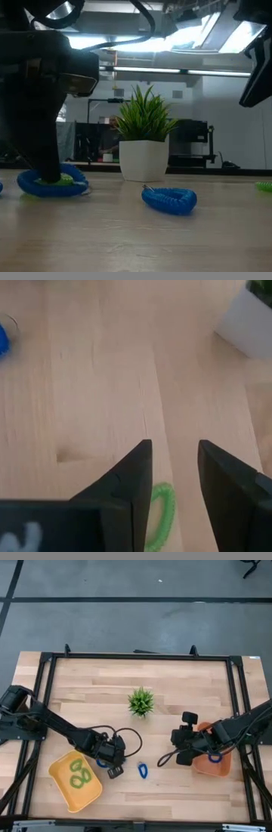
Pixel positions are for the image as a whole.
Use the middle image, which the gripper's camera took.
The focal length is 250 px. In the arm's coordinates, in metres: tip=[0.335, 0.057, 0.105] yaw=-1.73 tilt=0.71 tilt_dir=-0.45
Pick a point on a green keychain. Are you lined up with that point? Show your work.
Green keychain: at (160, 514)
Where the gripper would land if lowered straight down: (133, 475)
Offset right in the picture ≈ 0.024 m
Offset up in the picture ≈ -0.032 m
Picture right, in the arm's axes = (cos(yaw), sin(yaw)) = (cos(-1.73), sin(-1.73)) = (-0.159, -0.987)
Picture up, in the arm's axes = (-sin(yaw), cos(yaw)) = (0.987, -0.159)
Move = offset right * picture right + offset up * picture up = 0.024 * (-0.159, -0.987) + (-0.032) * (0.987, -0.159) = (-0.035, -0.019) m
Goal = tip + move = (0.335, 0.057) + (-0.035, -0.019) = (0.300, 0.038) m
Distance to move = sqrt((-0.035)^2 + (-0.019)^2) = 0.040 m
Lined up (within 0.02 m)? 0.040 >= 0.02, so no
